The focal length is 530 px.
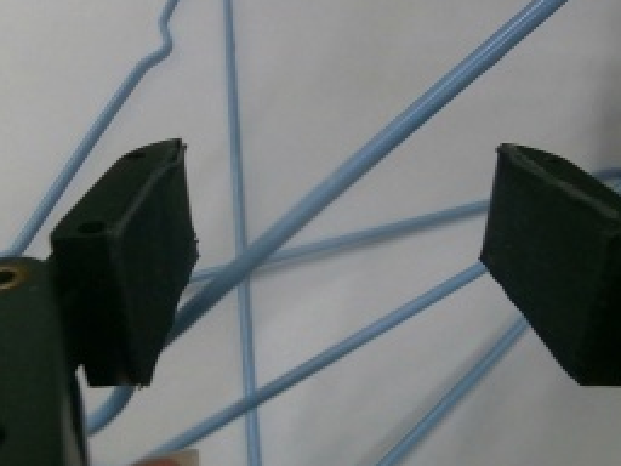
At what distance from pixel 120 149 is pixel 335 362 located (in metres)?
0.151

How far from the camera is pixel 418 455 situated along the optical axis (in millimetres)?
204

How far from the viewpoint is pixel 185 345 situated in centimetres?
21.8

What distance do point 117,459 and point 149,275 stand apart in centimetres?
13.8

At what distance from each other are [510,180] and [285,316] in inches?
5.54

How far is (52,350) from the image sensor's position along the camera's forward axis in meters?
0.063

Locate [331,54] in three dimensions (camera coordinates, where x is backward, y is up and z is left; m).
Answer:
(-0.309, 0.105, -0.012)

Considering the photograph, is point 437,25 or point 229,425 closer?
point 229,425

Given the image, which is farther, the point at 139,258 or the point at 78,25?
the point at 78,25

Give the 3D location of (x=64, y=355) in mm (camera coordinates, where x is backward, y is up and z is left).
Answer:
(-64, -15, 30)

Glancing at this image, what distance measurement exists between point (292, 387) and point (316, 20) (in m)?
0.222

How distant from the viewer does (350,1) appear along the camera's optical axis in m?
0.332

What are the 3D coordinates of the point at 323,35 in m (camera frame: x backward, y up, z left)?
(-0.317, 0.119, -0.008)

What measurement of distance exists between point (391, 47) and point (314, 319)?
17.8cm

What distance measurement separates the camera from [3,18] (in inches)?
12.06

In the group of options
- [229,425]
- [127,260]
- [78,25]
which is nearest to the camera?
[127,260]

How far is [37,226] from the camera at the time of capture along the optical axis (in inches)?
9.45

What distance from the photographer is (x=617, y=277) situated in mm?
79

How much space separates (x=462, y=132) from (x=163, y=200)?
224 mm

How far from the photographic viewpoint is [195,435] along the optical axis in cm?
20.1

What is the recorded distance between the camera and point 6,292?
7.3 cm

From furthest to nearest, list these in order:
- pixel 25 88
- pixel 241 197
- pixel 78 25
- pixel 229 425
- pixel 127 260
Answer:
pixel 78 25, pixel 25 88, pixel 241 197, pixel 229 425, pixel 127 260

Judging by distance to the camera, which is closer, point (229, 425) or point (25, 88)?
point (229, 425)
